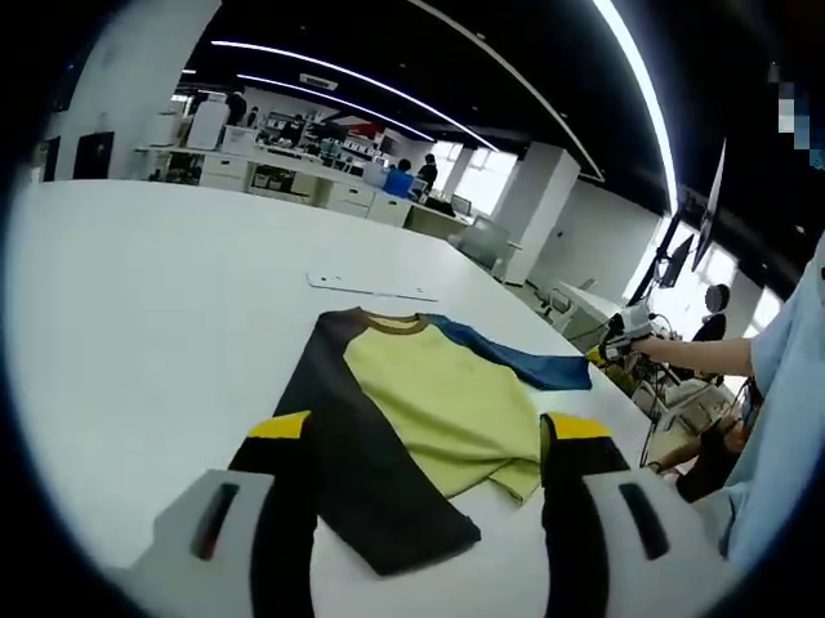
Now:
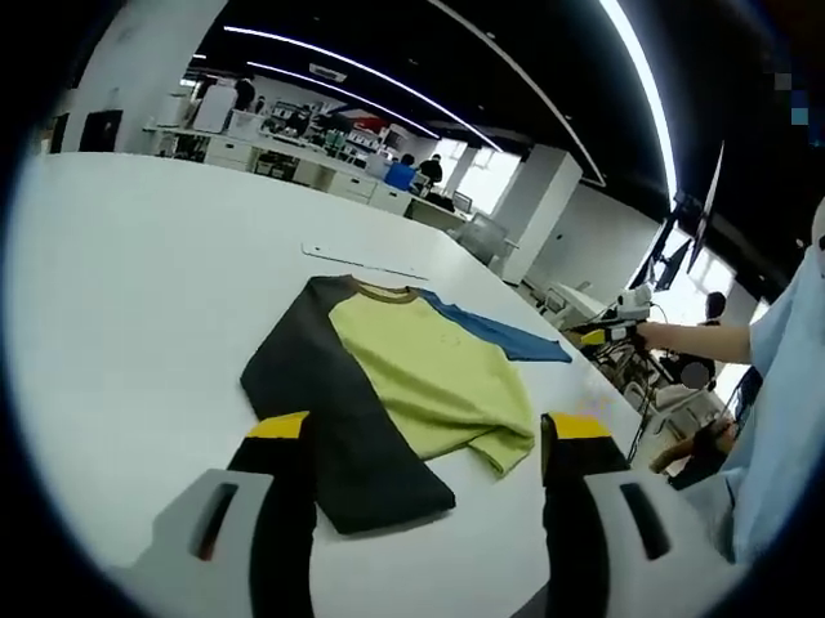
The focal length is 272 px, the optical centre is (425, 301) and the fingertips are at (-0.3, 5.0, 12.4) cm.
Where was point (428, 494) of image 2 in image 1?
[453, 530]
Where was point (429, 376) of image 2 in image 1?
[447, 413]
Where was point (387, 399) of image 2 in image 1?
[409, 443]
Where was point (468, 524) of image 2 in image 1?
[492, 556]
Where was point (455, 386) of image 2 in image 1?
[472, 421]
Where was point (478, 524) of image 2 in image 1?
[502, 555]
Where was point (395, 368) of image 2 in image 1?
[413, 408]
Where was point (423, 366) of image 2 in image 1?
[440, 402]
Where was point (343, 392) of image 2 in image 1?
[366, 439]
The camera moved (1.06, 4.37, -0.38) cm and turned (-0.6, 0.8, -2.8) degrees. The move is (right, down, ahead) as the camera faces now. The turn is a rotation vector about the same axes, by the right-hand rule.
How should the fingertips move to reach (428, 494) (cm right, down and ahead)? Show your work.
Same point in image 1: (453, 530)
Lens distortion: too large to triangulate
Estimated depth ≈ 17.4 cm
Right of the camera ≈ 0.2 cm
Down from the camera ≈ 15.2 cm
Offset = (right, down, depth) - fingertips = (0.2, 15.2, 17.4) - (-0.3, 5.0, 12.4) = (0.5, 10.2, 5.0) cm
Between the fingers? no
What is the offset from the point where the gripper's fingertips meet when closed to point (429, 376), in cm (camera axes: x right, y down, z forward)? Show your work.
Same point in image 1: (447, 413)
Lens distortion: too large to triangulate
Estimated depth ≈ 30.9 cm
Right of the camera ≈ 0.5 cm
Down from the camera ≈ 8.8 cm
Offset = (right, down, depth) - fingertips = (0.5, 8.8, 30.9) - (-0.3, 5.0, 12.4) = (0.8, 3.8, 18.5) cm
Between the fingers? no
